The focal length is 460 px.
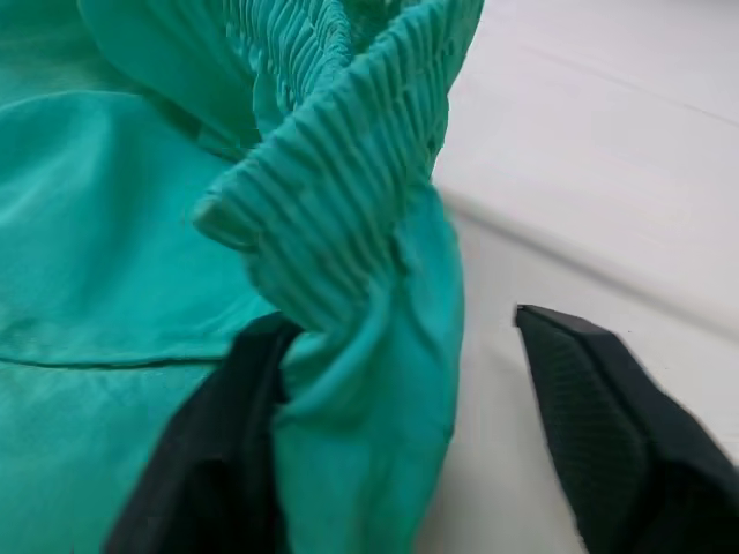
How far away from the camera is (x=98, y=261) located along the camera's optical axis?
0.104 meters

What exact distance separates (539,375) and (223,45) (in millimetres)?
118

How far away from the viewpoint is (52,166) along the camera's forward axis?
119 millimetres

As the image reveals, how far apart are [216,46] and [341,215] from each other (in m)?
0.092

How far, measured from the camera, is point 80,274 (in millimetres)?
100

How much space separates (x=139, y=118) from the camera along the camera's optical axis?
0.141 m

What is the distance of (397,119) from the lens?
75 millimetres

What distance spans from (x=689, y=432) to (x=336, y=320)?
0.052m

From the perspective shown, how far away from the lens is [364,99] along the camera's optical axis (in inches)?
2.65

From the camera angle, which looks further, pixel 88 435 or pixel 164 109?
pixel 164 109

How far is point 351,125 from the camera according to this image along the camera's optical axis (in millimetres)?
66

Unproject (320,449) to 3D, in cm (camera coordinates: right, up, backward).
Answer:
(-0.6, -2.5, -6.7)

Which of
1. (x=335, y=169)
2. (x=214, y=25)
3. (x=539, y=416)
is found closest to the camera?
(x=335, y=169)

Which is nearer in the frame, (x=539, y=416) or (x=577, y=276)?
(x=539, y=416)

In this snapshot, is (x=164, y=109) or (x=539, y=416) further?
(x=164, y=109)

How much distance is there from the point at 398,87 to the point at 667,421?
0.207 ft

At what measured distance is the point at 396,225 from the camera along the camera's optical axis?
78 millimetres

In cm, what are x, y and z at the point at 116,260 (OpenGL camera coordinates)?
(-5.8, 0.4, -10.6)

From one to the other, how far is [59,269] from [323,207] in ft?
0.232

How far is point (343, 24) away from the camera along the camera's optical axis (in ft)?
0.257

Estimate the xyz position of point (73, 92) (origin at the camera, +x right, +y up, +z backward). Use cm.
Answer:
(-8.8, 5.6, -13.7)

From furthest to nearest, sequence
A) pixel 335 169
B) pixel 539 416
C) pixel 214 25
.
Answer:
pixel 214 25, pixel 539 416, pixel 335 169

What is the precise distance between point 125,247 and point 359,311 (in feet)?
0.227
